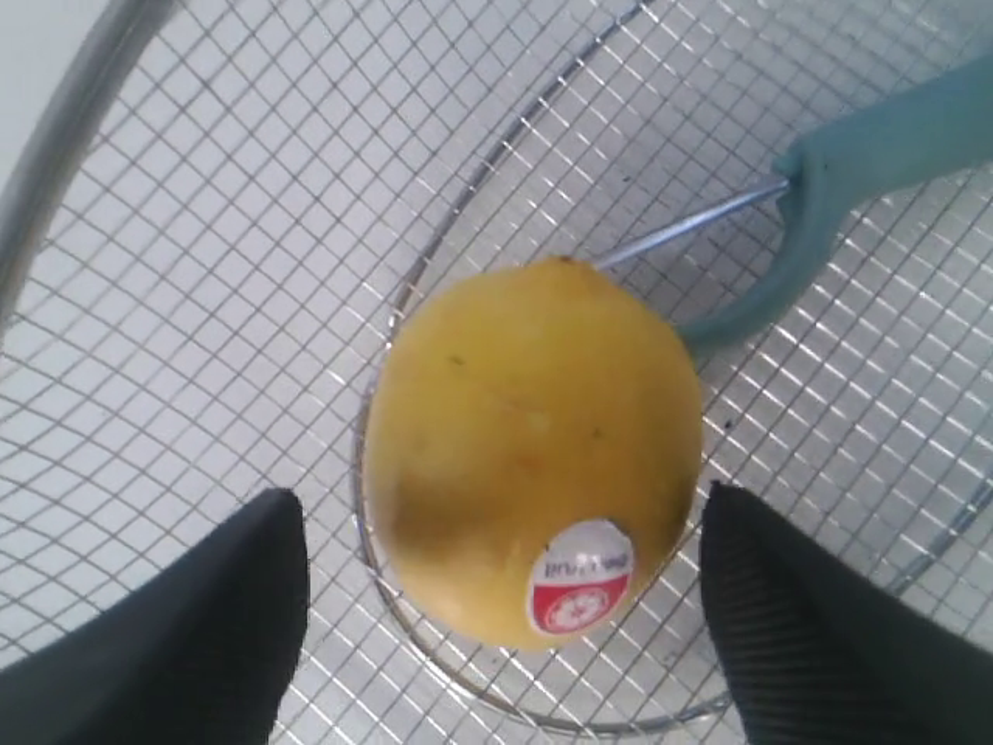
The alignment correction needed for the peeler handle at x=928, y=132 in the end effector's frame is 0.086 metres right and 0.056 metres up.
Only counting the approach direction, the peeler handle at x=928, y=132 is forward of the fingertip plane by 0.060 metres.
